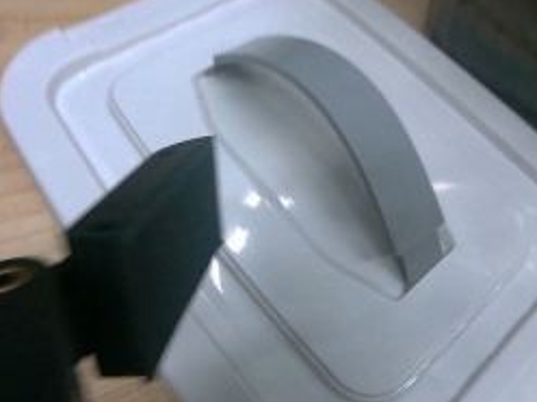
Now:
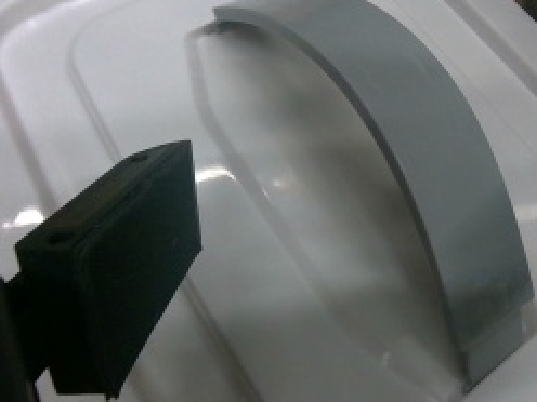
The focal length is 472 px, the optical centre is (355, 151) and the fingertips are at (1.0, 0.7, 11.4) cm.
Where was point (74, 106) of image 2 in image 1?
[118, 132]
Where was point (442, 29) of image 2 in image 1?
[374, 60]
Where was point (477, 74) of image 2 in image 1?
[401, 89]
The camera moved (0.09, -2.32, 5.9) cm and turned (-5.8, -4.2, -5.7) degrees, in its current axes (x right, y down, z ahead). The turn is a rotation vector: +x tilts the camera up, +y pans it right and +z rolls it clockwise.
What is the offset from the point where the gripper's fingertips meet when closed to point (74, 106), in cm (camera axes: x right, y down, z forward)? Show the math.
Same point in image 1: (118, 132)
Lens distortion: small
Corrected for the turn = (118, 132) rotated by (5.8, 4.2, 5.7) degrees = (163, 64)
Parallax in x = 163 - 74 = 89 px
Pixels from centre = 163 - 355 = -192 px
Depth = (focal length * move right - pixels from centre * move ahead) / parallax = (472 * 0.09 - (-192) * 5.9) / 89 = (42.48 - (-1132.8)) / 89 = 1175.28 / 89 = 13.2 cm
Right of the camera = (x - centre x) * depth / focal length = (74 - 355) * 13.2 / 472 = -7.9 cm
Down from the camera = (y - centre y) * depth / focal length = (106 - 151) * 13.2 / 472 = -1.3 cm
Offset = (right, down, depth) - fingertips = (-7.9, -1.3, 13.2) - (1.0, 0.7, 11.4) = (-8.9, -2.0, 1.8) cm
If I closed now, would that point be between the fingertips? no
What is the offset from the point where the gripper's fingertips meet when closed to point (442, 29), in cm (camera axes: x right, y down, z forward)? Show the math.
Same point in image 1: (374, 60)
Lens distortion: small
Corrected for the turn = (374, 60) rotated by (5.8, 4.2, 5.7) degrees = (421, 13)
Parallax in x = 421 - 442 = -21 px
Pixels from centre = 421 - 355 = 66 px
Depth = (focal length * move right - pixels from centre * move ahead) / parallax = (472 * 0.09 - 66 * 5.9) / (-21) = (42.48 - 389.4) / (-21) = -346.92 / (-21) = 16.5 cm
Right of the camera = (x - centre x) * depth / focal length = (442 - 355) * 16.5 / 472 = 3.0 cm
Down from the camera = (y - centre y) * depth / focal length = (29 - 151) * 16.5 / 472 = -4.3 cm
Offset = (right, down, depth) - fingertips = (3.0, -4.3, 16.5) - (1.0, 0.7, 11.4) = (2.0, -5.0, 5.1) cm
If I closed now, would that point be between the fingertips? no
